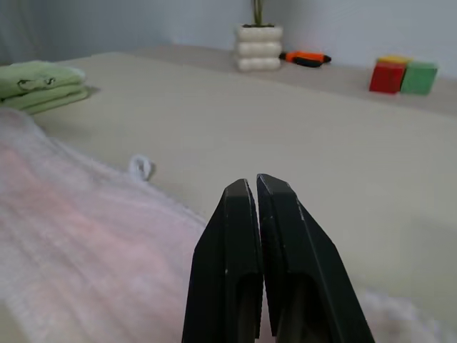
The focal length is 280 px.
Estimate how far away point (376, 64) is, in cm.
42.9
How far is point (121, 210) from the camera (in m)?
0.203
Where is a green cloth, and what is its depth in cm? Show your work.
Position in the image: (37, 101)
Edge pixels: (14, 107), (87, 88)
Size in pixels = √((87 - 14)² + (107 - 88)²) = 75 px
True size ≈ 10.5 cm
Depth = focal length × true size / size in pixels = 280 × 10.5 / 75 = 39.2 cm
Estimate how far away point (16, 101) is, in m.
0.370
